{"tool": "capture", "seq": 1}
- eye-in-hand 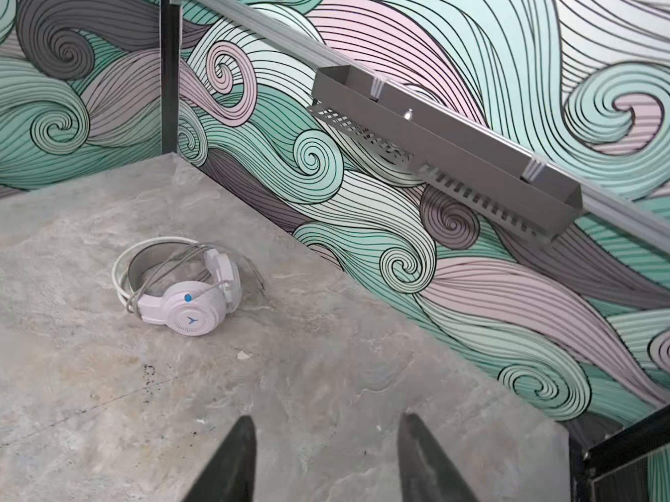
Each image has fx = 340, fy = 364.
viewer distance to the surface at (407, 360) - 67.4 centimeters
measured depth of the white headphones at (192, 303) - 50.8 centimeters
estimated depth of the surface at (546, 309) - 62.3 centimeters
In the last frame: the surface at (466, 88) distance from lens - 54.5 centimeters
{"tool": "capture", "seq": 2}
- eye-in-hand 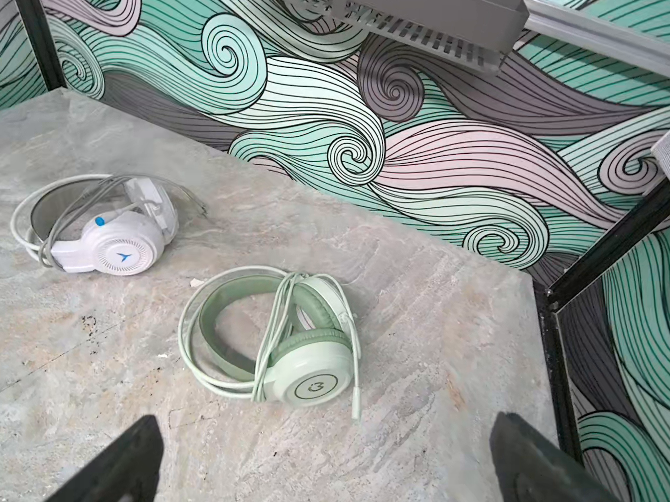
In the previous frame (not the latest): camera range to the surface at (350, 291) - 76.2 centimeters
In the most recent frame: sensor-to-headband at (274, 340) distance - 40.0 centimeters
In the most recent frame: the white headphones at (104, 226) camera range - 42.1 centimeters
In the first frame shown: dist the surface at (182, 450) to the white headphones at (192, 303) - 18.3 centimeters
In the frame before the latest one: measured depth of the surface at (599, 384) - 62.9 centimeters
